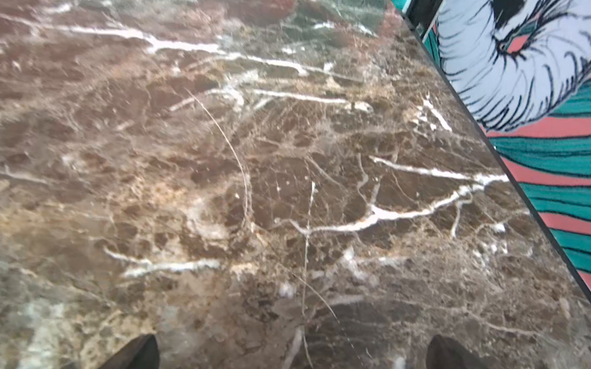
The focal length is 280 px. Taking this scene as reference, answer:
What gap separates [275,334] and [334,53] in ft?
0.833

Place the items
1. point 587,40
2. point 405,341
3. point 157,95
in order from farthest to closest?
point 587,40 → point 157,95 → point 405,341

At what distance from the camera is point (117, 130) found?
192 mm

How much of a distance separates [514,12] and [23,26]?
18.32 inches

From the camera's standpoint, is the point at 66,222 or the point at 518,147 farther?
the point at 518,147

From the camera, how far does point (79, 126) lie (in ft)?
0.617

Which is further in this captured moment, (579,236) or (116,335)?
(579,236)

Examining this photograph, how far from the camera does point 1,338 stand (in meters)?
0.118

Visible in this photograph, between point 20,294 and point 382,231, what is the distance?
196 millimetres

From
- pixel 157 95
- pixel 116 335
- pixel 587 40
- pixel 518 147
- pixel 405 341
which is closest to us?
pixel 116 335

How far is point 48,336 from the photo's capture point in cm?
12.2

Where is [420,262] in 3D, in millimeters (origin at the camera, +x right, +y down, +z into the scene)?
(77, 46, 176)

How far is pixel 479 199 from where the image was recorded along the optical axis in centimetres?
21.4

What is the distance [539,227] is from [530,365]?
0.099 metres

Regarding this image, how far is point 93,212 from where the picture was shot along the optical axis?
0.514ft

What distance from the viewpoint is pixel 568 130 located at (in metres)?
0.258

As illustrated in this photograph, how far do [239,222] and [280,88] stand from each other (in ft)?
0.417

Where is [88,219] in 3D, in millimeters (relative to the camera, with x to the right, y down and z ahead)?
(-116, 18, 154)

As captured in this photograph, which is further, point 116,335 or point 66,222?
point 66,222

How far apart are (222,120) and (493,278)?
20.9cm

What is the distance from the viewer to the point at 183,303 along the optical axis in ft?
0.457

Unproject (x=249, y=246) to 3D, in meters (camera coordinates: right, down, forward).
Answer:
(-0.027, 0.034, 0.162)

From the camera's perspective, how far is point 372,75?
0.921 feet
